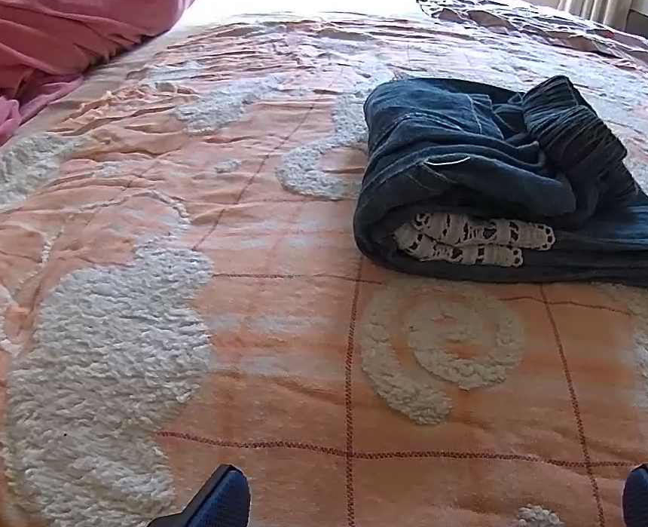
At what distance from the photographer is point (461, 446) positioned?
5.26 inches

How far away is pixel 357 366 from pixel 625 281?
0.14 metres

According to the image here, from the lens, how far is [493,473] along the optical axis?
4.95 inches

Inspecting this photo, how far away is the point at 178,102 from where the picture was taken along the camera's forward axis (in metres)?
0.43

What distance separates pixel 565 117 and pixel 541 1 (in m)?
2.98

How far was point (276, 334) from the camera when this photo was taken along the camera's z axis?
0.17 meters

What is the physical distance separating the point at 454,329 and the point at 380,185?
6.3 centimetres

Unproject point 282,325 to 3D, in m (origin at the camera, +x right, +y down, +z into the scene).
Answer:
(-0.016, 0.023, 0.174)

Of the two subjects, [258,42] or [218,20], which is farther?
[218,20]

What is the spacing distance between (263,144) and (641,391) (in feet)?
0.93

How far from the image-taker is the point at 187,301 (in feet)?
0.61

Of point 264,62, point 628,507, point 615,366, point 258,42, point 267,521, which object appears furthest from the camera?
point 258,42

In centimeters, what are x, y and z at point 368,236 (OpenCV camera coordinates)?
(1.8, -1.1, 19.1)

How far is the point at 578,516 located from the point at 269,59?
1.928 feet

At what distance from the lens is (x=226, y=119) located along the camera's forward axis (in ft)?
1.21

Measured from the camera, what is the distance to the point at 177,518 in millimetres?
85

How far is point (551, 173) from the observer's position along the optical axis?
0.638 ft

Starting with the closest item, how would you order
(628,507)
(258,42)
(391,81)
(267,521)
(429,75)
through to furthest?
(628,507) → (267,521) → (391,81) → (429,75) → (258,42)

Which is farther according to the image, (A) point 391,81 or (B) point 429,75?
(B) point 429,75

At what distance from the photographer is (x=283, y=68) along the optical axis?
0.52 meters

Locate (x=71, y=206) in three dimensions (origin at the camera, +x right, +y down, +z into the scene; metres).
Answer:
(-0.165, -0.042, 0.268)

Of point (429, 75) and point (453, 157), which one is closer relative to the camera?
point (453, 157)

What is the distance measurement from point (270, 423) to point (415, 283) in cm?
8.5
